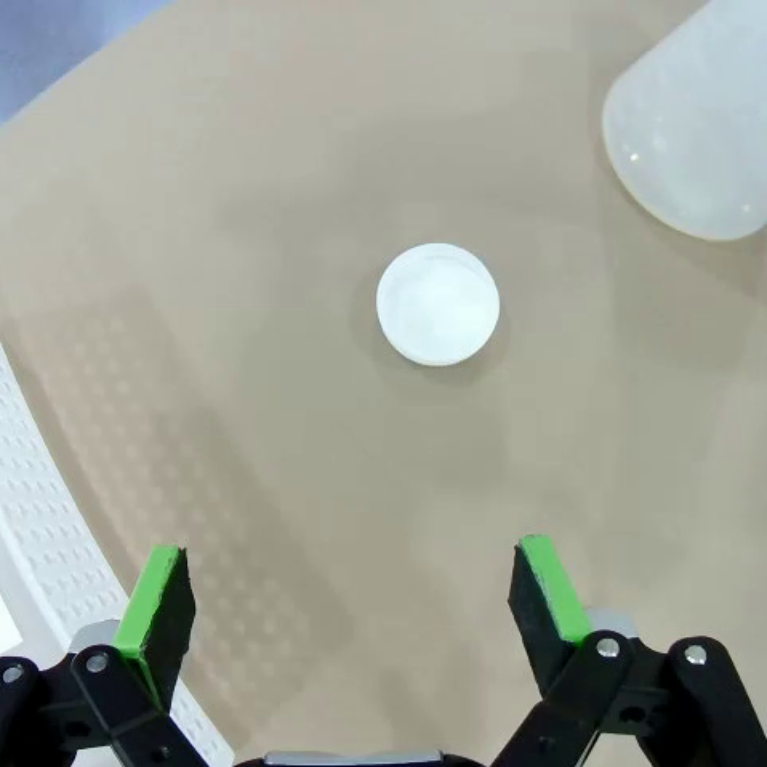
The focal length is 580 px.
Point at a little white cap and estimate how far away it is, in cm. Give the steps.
Position in the image: (436, 303)
Endpoints: (377, 305), (498, 305)
Apparent span = 498 - 377 = 121 px
Real span ≈ 5.4 cm
Depth = focal length · real span / apparent span = 580 · 5.4 / 121 = 25.9 cm
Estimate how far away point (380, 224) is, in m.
0.26
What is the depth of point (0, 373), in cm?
25.6
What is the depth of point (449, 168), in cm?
26.3
